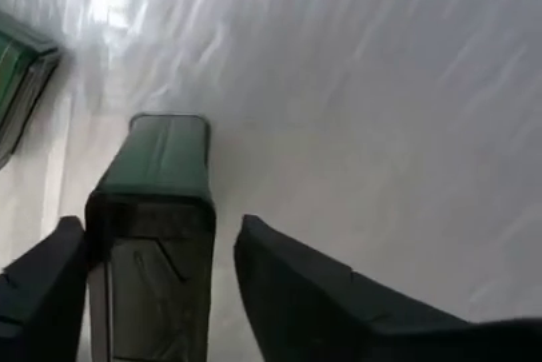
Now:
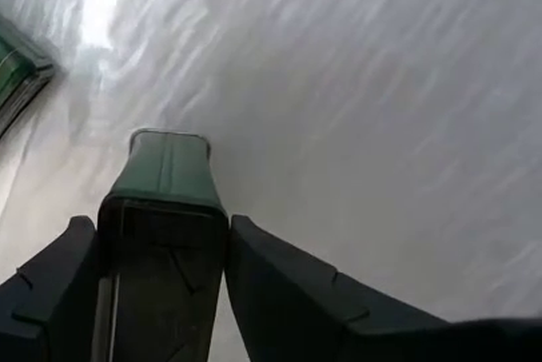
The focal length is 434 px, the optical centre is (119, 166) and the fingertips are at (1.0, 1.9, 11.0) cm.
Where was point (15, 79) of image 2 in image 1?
[20, 69]
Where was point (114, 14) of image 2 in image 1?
out of view
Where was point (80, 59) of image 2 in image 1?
[83, 35]
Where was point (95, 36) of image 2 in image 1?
[93, 9]
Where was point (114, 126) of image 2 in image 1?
[131, 96]
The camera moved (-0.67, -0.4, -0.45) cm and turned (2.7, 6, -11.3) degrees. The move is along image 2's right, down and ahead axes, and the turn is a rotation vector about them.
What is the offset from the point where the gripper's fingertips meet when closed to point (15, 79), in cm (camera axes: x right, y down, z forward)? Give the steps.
In image 1: (20, 69)
Lens distortion: small
Corrected for the turn = (20, 69) rotated by (-2.7, -6, 11.3) degrees = (-8, 66)
Parallax in x = -8 - 15 = -23 px
Pixels from centre = -8 - 119 = -127 px
Depth = (focal length * move right - pixels from centre * move ahead) / parallax = (434 * (-0.67) - (-127) * (-0.45)) / (-23) = (-290.78 - 57.15) / (-23) = -347.93 / (-23) = 15.1 cm
Right of the camera = (x - centre x) * depth / focal length = (15 - 119) * 15.1 / 434 = -3.6 cm
Down from the camera = (y - centre y) * depth / focal length = (79 - 166) * 15.1 / 434 = -3.0 cm
Offset = (right, down, depth) - fingertips = (-3.6, -3.0, 15.1) - (1.0, 1.9, 11.0) = (-4.6, -4.9, 4.1) cm
Between the fingers? no
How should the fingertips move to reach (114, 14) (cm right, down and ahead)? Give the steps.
In image 1: out of view, so can't triangulate
Depth ~ 18.1 cm
Right of the camera = (x - centre x) * depth / focal length = (114 - 119) * 18.1 / 434 = -0.2 cm
Down from the camera = (y - centre y) * depth / focal length = (14 - 166) * 18.1 / 434 = -6.3 cm
Offset = (right, down, depth) - fingertips = (-0.2, -6.3, 18.1) - (1.0, 1.9, 11.0) = (-1.2, -8.2, 7.1) cm
Between the fingers? no
